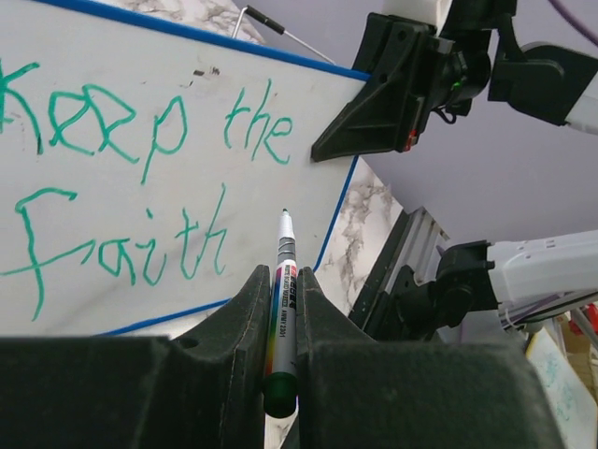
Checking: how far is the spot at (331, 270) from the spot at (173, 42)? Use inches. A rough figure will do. Around 14 in.
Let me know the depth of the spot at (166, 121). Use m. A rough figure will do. Around 0.21 m.
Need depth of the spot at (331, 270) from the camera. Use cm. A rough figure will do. Around 48 cm.
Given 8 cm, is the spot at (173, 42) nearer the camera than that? No.
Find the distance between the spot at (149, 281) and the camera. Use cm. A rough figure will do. Around 26 cm.
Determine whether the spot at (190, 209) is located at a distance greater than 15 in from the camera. No.
